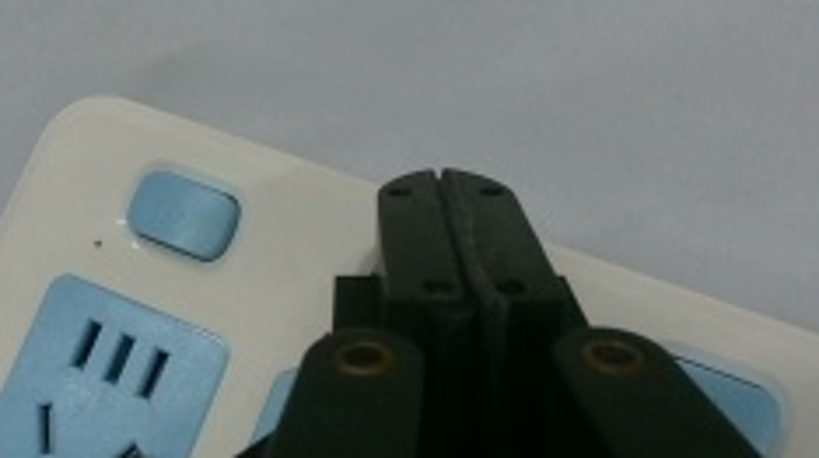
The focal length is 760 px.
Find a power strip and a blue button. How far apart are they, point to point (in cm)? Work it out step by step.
Power strip: at (145, 312), depth ≈ 12.1 cm
Blue button: at (183, 211), depth ≈ 12.3 cm
Gap across the image ≈ 1.7 cm
Depth gap = 12.3 − 12.1 = 0.2 cm
Straight-line distance = √(gap across the image² + depth gap²) = √(1.7² + 0.2²) = 1.7 cm
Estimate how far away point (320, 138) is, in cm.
15.8
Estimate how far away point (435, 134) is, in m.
0.155
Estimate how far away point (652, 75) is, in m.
0.151
